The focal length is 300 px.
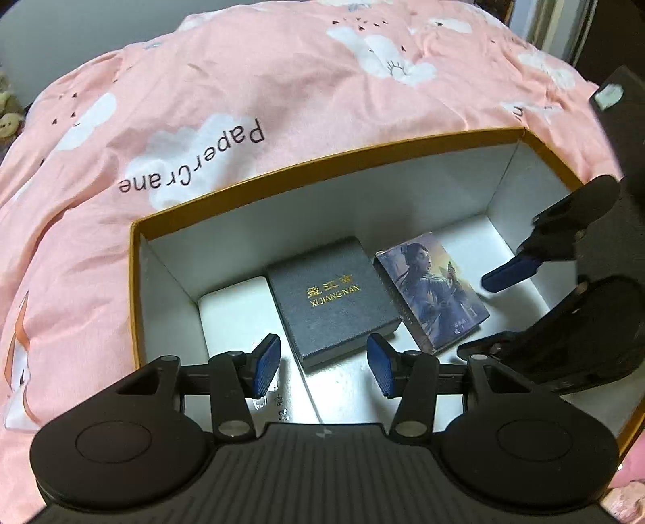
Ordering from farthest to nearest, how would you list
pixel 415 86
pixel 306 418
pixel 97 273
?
pixel 415 86
pixel 97 273
pixel 306 418

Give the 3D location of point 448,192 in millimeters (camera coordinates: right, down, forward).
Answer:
(103, -62, 226)

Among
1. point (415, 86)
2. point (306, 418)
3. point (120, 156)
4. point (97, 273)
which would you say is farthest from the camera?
point (415, 86)

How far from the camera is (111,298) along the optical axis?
0.18 metres

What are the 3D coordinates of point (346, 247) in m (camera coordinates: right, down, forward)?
(0.017, -0.016, 0.225)

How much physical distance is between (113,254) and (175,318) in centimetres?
10.6

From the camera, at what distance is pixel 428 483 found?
0.04m

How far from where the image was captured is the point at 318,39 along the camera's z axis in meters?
0.30

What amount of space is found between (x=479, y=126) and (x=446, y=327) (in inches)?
9.70

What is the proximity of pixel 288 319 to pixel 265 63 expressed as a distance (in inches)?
10.66

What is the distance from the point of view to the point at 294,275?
0.21m

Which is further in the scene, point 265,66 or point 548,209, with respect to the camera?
point 265,66

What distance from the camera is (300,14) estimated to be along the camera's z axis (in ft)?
1.16

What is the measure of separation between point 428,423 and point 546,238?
0.547 feet

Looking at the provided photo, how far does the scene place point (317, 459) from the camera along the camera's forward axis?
0.168 ft

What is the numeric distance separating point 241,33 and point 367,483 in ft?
1.40

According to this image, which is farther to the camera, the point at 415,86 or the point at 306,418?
the point at 415,86

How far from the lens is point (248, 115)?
27.1 cm

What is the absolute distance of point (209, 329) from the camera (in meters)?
0.20

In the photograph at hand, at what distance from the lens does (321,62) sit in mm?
281

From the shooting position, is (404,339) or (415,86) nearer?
(404,339)

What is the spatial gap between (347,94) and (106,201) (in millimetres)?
271

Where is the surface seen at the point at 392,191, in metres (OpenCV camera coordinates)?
(0.048, -0.053, 0.201)
